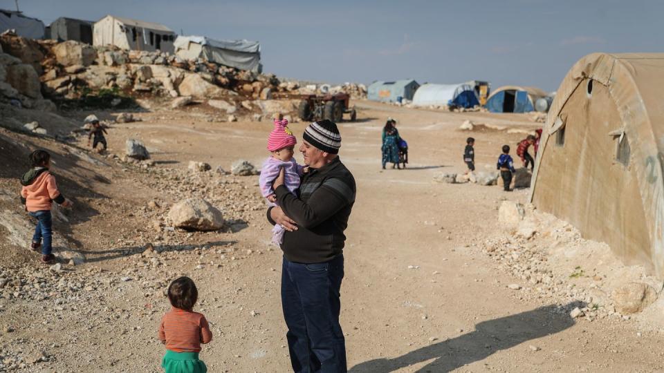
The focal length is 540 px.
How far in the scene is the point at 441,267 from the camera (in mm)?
7227

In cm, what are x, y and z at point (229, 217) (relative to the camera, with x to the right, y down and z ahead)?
(-169, 51, 887)

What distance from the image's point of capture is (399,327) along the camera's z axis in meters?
5.30

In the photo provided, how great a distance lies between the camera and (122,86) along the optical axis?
2811 cm

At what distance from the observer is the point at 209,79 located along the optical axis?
30.4 meters

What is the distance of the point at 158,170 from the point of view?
12.4 metres

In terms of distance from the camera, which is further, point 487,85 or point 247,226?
point 487,85

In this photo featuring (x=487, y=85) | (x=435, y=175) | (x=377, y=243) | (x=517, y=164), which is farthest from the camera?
(x=487, y=85)

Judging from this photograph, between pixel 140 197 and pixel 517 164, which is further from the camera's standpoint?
pixel 517 164

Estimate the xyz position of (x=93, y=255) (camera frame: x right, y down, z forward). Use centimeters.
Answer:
(-295, 85, 664)

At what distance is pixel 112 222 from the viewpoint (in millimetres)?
7781

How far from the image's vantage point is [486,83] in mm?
43594

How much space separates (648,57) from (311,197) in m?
5.40

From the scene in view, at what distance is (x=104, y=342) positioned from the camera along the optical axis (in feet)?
15.1

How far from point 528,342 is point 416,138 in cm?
1716

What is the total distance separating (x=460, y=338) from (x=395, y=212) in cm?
495

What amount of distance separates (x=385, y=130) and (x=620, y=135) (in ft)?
27.3

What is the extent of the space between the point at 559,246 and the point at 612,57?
2492mm

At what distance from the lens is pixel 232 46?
38.9 meters

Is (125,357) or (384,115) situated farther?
(384,115)

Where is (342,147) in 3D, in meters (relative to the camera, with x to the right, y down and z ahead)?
(0.34, -1.34, 18.42)

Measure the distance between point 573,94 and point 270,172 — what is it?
5.76 metres

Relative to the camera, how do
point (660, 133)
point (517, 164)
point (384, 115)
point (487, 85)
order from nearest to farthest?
point (660, 133), point (517, 164), point (384, 115), point (487, 85)
